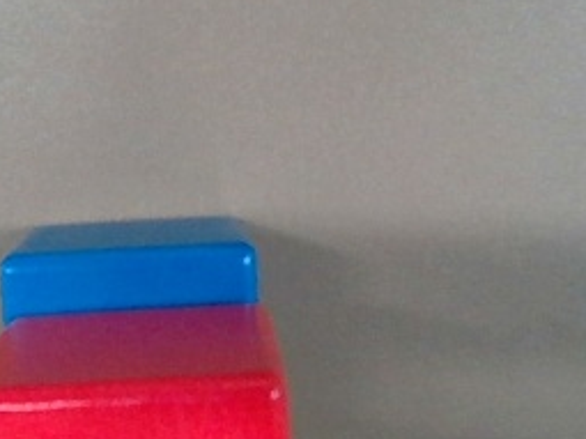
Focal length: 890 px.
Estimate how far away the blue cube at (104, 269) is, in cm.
17.5
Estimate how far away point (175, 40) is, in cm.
21.5
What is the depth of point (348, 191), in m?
0.221
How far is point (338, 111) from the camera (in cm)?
21.8
